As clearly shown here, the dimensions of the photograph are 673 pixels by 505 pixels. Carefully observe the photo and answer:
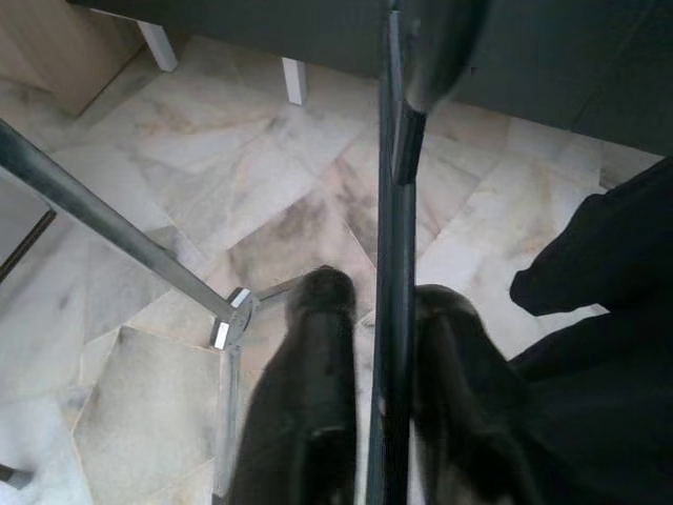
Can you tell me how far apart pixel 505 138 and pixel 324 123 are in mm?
444

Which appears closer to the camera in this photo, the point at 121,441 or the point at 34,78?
the point at 121,441

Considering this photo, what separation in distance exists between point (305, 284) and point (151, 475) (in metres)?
0.81

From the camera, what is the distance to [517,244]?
0.91 metres

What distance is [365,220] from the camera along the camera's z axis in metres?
0.95

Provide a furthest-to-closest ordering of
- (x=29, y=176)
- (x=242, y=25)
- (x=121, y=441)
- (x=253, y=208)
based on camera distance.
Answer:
(x=253, y=208)
(x=242, y=25)
(x=121, y=441)
(x=29, y=176)

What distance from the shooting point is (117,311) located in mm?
865

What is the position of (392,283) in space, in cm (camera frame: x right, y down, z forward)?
(0.9, 0.6, 8.1)

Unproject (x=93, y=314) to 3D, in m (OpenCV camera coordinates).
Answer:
(-0.508, 0.127, 0.864)

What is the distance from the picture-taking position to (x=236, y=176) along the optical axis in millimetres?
1009

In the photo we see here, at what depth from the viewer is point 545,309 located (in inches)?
14.36

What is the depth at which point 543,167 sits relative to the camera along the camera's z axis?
99.2 centimetres

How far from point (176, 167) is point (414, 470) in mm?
1053

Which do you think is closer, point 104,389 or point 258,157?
point 104,389

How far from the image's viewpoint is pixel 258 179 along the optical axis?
39.50 inches

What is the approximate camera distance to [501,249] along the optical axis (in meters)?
0.90

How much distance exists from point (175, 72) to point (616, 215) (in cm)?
119.3

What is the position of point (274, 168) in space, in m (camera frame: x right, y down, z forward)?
(-0.160, -0.197, 1.017)

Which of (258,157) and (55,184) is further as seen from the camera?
(258,157)

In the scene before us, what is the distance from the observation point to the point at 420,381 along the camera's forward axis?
79 millimetres

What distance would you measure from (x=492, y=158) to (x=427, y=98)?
1.02 m

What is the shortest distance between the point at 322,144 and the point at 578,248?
80.4 centimetres

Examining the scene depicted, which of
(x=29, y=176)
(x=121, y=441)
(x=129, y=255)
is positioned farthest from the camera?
(x=121, y=441)
